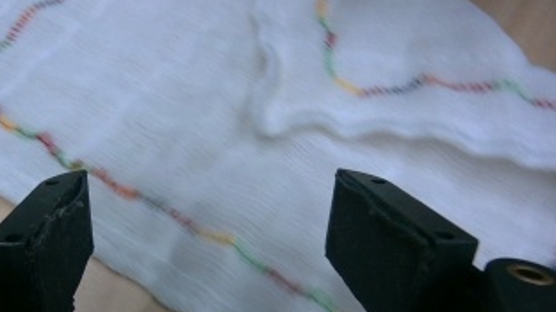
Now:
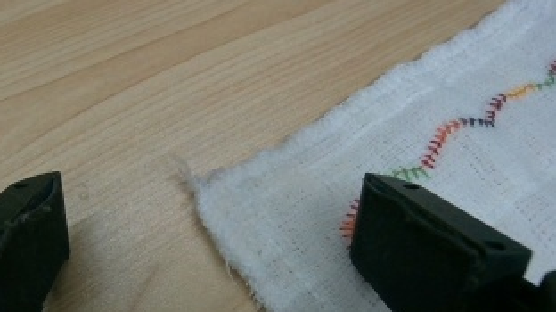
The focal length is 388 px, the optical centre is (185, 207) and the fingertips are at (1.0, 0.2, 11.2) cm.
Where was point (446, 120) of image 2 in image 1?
[27, 7]
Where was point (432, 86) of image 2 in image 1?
out of view
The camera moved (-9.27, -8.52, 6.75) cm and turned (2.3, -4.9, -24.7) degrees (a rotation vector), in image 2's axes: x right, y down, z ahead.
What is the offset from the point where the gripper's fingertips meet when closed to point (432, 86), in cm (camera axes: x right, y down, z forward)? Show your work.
Match in image 1: out of view, so can't triangulate
Estimated depth ≈ 13.3 cm
Right of the camera = (x - centre x) × depth / focal length = (432 - 185) × 13.3 / 388 = 8.5 cm
Down from the camera = (y - centre y) × depth / focal length = (86 - 207) × 13.3 / 388 = -4.1 cm
Offset = (right, down, depth) - fingertips = (8.5, -4.1, 13.3) - (1.0, 0.2, 11.2) = (7.5, -4.3, 2.1) cm
Is that point where the fingertips would close? no
